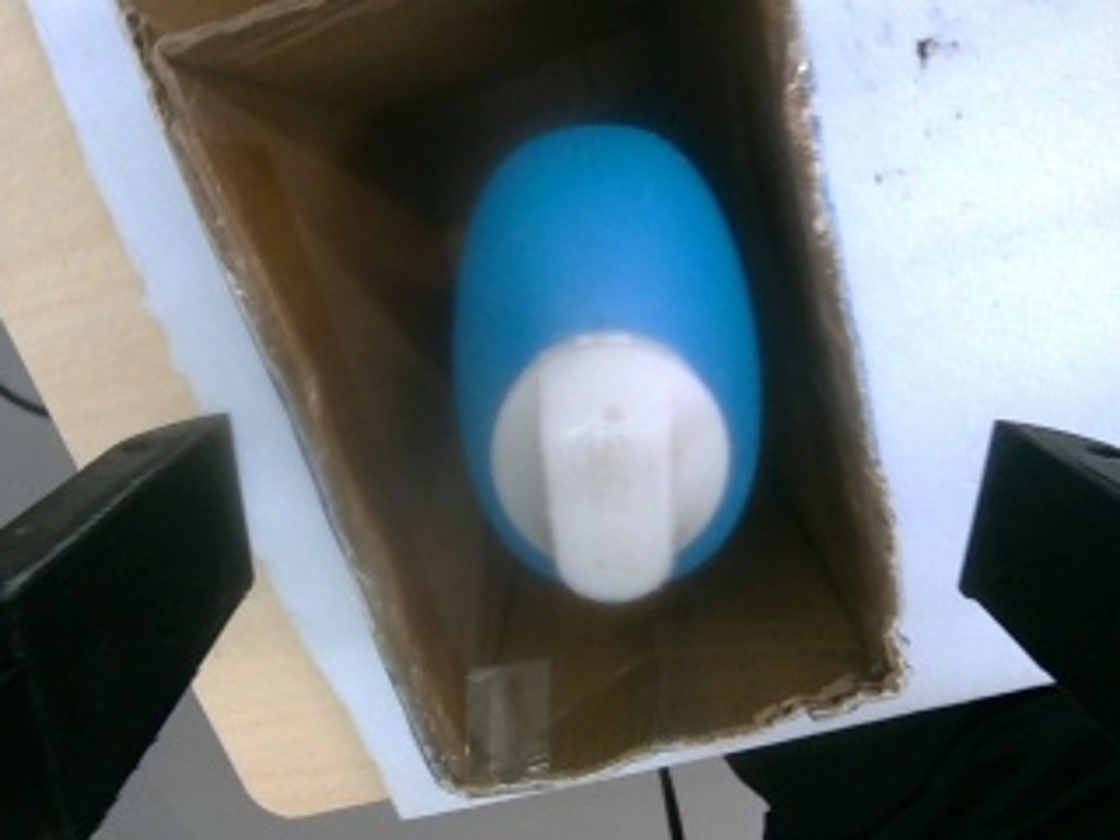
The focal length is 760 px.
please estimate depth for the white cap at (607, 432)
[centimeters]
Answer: 9.7 cm
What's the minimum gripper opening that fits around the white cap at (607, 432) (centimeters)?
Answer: 3.3 cm
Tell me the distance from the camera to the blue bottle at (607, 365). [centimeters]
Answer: 10.3 cm
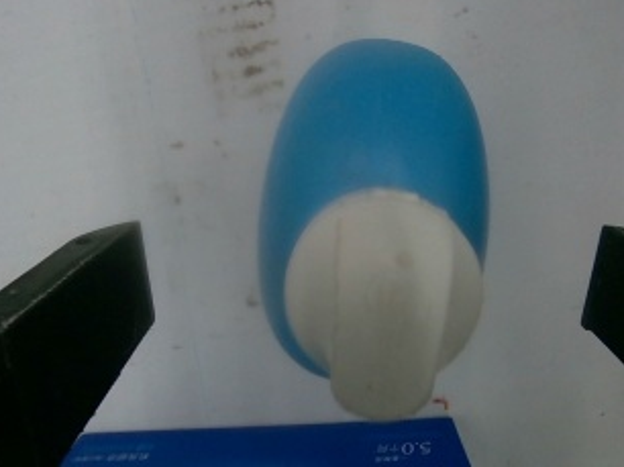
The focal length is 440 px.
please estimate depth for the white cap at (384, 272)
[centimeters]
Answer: 6.6 cm
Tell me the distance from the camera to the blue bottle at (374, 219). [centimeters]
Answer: 7.0 cm
